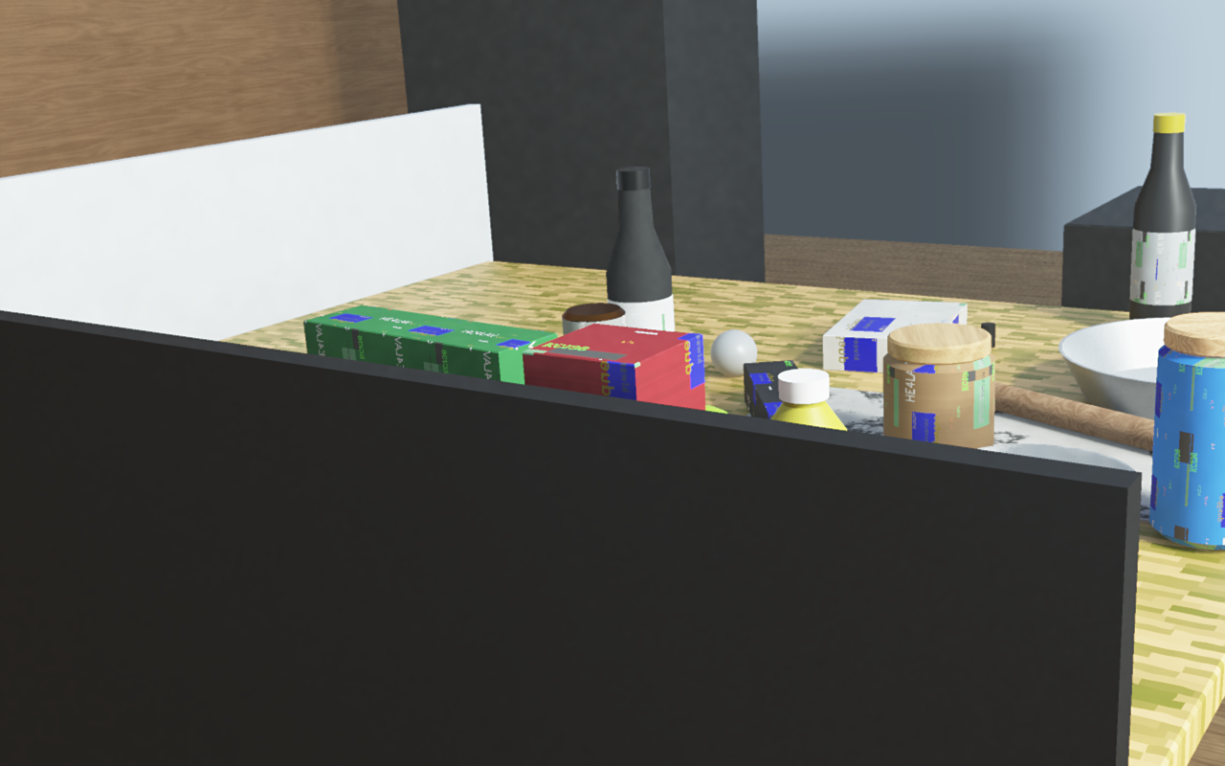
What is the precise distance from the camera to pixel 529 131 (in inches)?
136.77

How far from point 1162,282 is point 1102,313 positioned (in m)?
0.152

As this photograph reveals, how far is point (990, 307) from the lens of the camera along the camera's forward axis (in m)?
1.645

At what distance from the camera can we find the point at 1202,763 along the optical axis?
203.8cm

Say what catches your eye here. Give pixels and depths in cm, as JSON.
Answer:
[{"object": "ball", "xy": [732, 352], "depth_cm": 140.0}, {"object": "jar", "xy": [940, 385], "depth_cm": 108.6}]

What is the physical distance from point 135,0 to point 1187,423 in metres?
3.370

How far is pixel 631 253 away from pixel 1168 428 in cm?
49.7

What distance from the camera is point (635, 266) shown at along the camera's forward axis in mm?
1252

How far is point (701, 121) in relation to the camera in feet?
10.988

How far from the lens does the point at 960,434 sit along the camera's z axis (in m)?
1.097

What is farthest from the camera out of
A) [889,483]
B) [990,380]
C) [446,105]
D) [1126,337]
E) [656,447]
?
[446,105]

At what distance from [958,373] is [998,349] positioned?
0.410 meters

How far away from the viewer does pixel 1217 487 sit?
0.923 m

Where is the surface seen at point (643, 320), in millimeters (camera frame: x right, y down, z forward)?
(28, -56, 1262)

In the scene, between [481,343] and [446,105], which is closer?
[481,343]

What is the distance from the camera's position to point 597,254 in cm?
345.1

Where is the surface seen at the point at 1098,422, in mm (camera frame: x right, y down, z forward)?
(401, 33, 1156)

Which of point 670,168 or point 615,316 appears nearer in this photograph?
point 615,316
